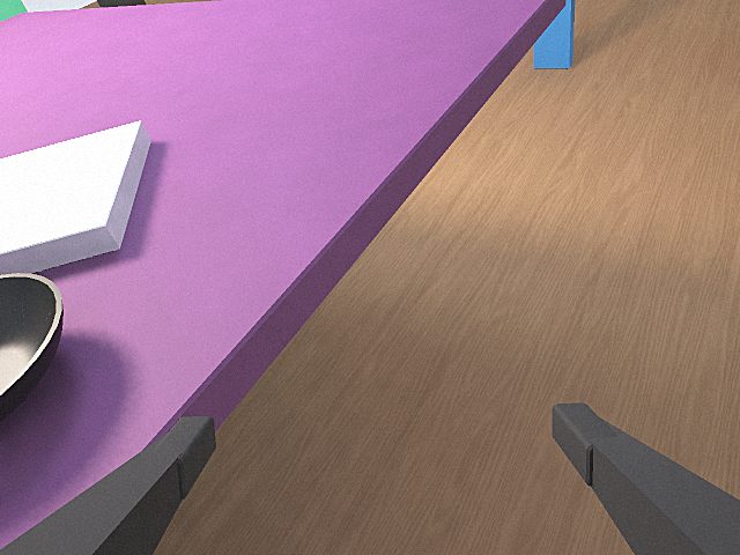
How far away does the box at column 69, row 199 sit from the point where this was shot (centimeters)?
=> 40 centimeters
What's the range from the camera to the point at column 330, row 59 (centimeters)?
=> 57 centimeters
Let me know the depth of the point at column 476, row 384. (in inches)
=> 41 inches
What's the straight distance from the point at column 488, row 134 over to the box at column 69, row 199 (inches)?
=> 60 inches
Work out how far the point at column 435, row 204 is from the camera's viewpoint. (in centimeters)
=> 153 centimeters
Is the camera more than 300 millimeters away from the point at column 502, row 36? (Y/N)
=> Y
